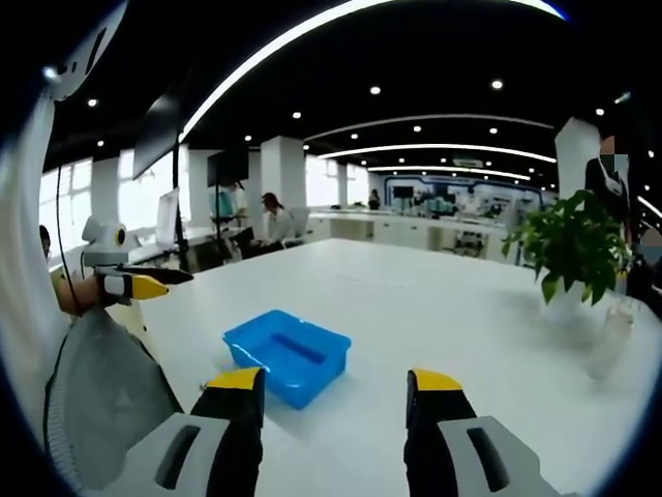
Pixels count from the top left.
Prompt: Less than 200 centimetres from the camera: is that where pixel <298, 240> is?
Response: no

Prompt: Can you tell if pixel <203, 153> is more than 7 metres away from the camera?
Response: no

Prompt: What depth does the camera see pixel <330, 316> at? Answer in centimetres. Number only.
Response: 46.8

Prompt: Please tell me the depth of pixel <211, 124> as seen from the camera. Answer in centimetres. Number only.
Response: 292.2

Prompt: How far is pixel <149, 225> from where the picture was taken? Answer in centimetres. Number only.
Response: 287.1

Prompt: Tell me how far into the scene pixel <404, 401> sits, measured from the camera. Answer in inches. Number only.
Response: 9.4

